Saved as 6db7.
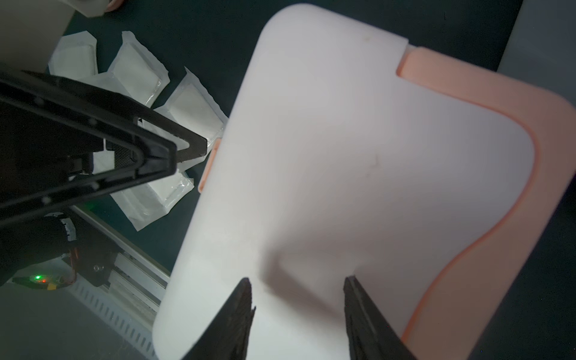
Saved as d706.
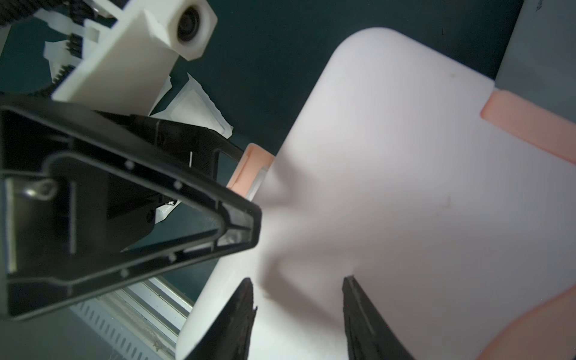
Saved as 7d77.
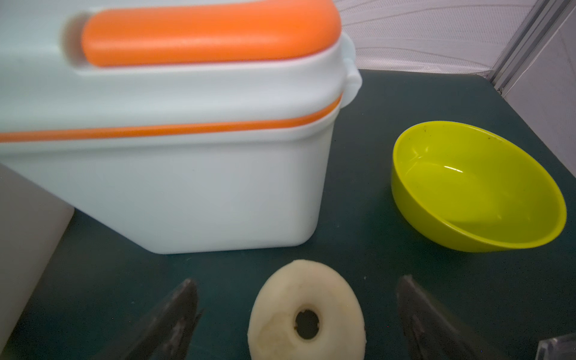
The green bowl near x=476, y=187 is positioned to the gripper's right.
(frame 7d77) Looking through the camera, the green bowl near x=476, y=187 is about 203 mm away.
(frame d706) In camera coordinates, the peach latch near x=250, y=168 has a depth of 159 mm.
